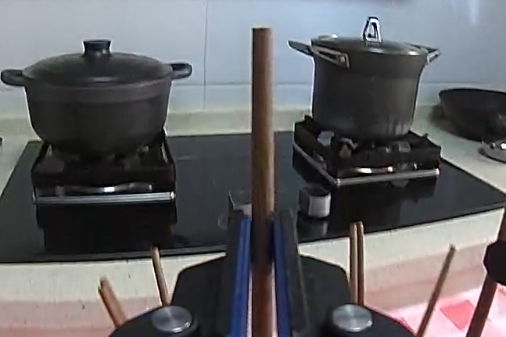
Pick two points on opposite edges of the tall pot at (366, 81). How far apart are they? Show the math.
Real size: about 20.6 cm
Edge pixels: (312, 98), (427, 65)
Size in pixels = sqrt((427 - 312)^2 + (98 - 65)^2) = 120 px
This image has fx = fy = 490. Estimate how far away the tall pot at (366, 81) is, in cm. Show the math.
Depth = focal length * real size / size in pixels = 490 * 20.6 / 120 = 84.1 cm
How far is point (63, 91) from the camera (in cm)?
62.1
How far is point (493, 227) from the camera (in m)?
0.636
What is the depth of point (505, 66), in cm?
130.7
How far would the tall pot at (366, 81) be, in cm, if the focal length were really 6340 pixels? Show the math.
Depth = focal length * real size / size in pixels = 6340 * 20.6 / 120 = 1088.4 cm
